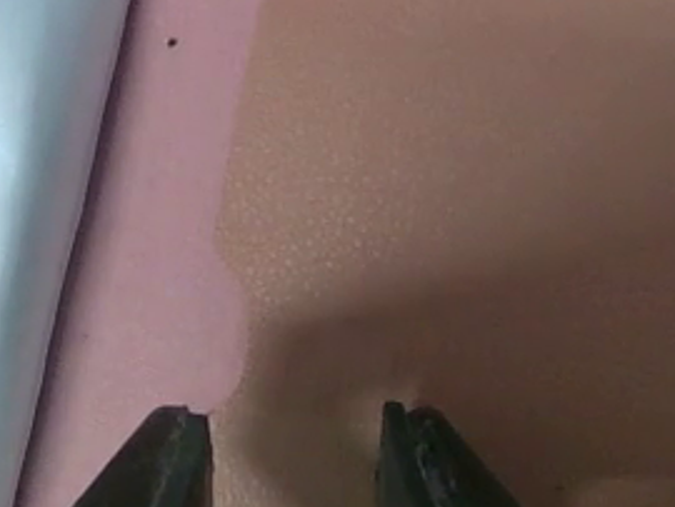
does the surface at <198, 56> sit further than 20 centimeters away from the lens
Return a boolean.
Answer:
False
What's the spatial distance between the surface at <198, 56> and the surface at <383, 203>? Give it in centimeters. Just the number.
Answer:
2.5
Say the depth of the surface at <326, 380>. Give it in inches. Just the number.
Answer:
4.0
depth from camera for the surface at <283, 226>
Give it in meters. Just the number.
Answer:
0.100
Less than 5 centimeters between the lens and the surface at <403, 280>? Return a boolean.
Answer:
False
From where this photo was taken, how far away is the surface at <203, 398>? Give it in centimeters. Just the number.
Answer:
10.7
